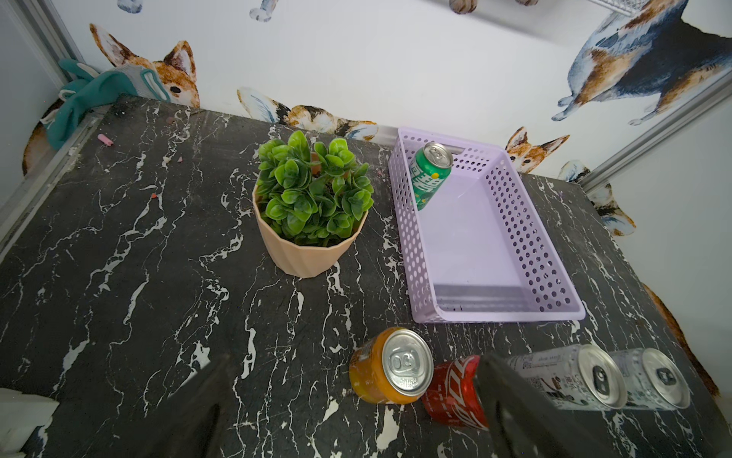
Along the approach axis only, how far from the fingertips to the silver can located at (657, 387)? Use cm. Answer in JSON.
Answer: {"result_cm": 10.6}
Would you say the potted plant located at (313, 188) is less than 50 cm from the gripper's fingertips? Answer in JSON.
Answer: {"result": true}
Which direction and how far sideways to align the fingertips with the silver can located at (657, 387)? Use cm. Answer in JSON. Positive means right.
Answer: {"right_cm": 31.6}
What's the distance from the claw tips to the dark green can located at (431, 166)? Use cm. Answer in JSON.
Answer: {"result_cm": 36.9}
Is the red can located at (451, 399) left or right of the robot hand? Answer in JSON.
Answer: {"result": "right"}
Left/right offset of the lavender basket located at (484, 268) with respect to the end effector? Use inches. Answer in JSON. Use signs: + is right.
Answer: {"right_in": 9.3}
